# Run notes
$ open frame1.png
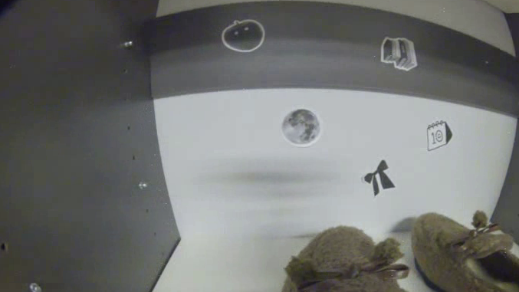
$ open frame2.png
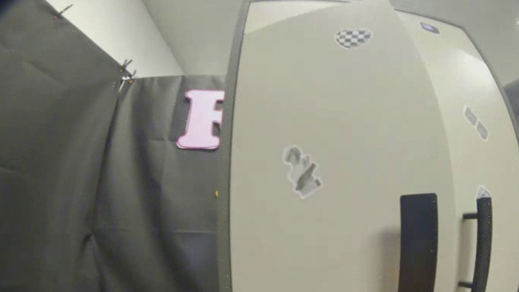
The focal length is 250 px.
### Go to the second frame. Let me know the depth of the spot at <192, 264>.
0.792 m

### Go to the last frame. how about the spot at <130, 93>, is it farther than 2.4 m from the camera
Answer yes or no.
No

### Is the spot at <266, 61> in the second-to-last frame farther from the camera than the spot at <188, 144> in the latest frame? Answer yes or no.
No

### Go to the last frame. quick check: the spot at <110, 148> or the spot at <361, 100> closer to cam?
The spot at <361, 100>

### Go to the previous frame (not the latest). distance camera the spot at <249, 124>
0.249 m

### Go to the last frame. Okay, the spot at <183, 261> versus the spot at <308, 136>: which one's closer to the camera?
The spot at <308, 136>

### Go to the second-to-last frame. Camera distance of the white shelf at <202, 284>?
0.218 m

